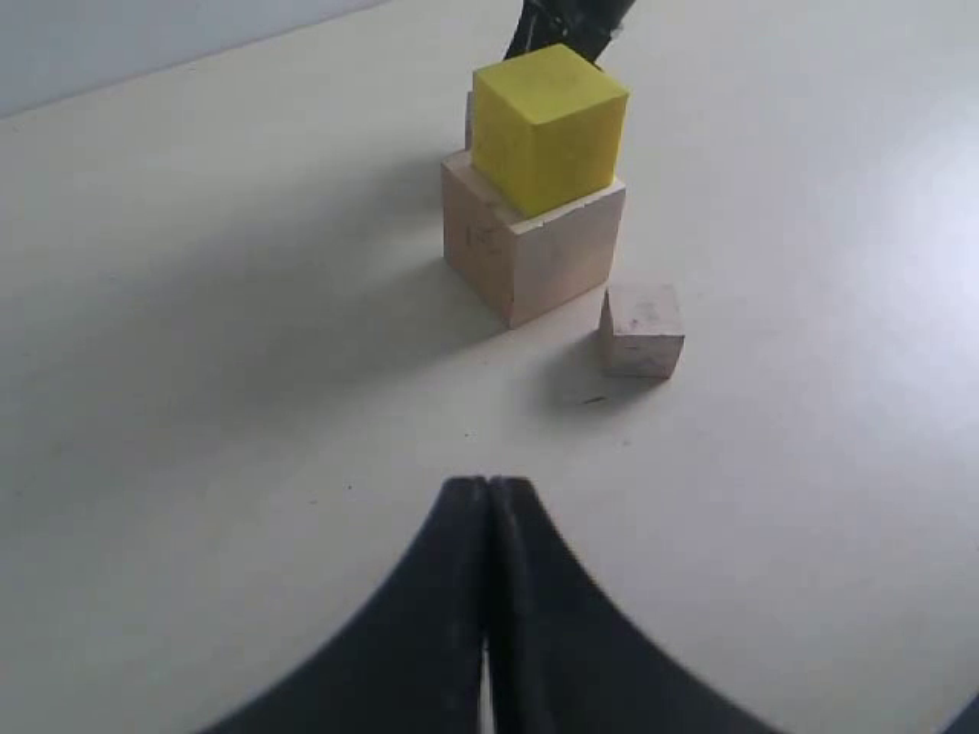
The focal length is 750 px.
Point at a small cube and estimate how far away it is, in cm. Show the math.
Location: (640, 329)
Edge pixels: (642, 286), (642, 376)
Size in pixels = 376 − 286 = 90 px
True size ≈ 5.3 cm
Depth = focal length × true size ÷ size in pixels = 750 × 5.3 ÷ 90 = 44.2 cm
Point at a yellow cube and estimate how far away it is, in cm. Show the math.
Location: (548, 107)
Edge pixels: (547, 210), (552, 47)
Size in pixels = √((552 − 547)² + (210 − 47)²) = 163 px
True size ≈ 9.0 cm
Depth = focal length × true size ÷ size in pixels = 750 × 9.0 ÷ 163 = 41.4 cm
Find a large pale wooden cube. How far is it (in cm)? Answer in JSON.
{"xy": [528, 266], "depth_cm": 43.5}
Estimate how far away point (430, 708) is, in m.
0.06
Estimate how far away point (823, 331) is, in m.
0.47
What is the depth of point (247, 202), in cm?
54.6
